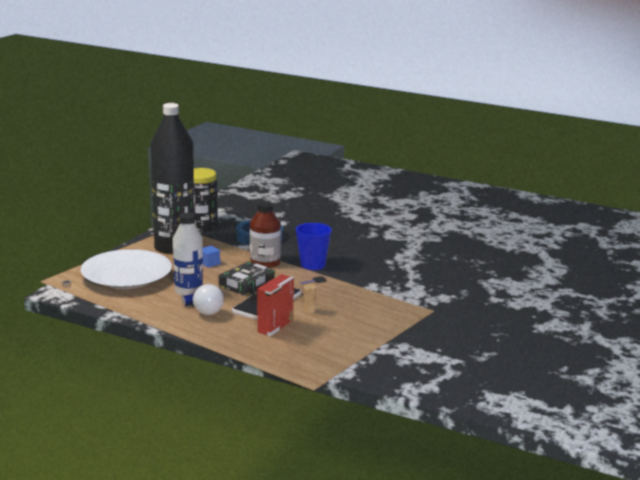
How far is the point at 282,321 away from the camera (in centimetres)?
200.6

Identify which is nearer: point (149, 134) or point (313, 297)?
point (313, 297)

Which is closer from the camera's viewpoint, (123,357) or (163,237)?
(163,237)

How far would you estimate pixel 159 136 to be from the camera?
223.5cm

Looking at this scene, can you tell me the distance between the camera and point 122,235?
14.866 ft

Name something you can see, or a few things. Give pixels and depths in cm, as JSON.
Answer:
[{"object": "box", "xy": [275, 304], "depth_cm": 197.1}, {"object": "ball", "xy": [208, 299], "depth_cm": 202.1}]

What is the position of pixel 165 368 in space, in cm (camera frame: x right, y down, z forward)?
(-49.2, 40.9, 350.7)

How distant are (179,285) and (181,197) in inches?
8.99

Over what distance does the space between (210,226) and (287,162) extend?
0.52m

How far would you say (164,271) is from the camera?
2.19 metres

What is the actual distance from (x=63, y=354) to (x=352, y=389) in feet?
6.47

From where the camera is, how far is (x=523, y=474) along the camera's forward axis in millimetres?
3007

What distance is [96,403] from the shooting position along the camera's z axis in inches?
129.92

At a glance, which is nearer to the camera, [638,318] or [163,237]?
[638,318]

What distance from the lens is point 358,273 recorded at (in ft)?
7.38

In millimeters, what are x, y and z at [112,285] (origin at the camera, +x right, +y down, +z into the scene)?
(-398, 87, 2110)

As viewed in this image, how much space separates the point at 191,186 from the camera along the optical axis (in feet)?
7.49

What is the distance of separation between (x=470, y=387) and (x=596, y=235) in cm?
78.6
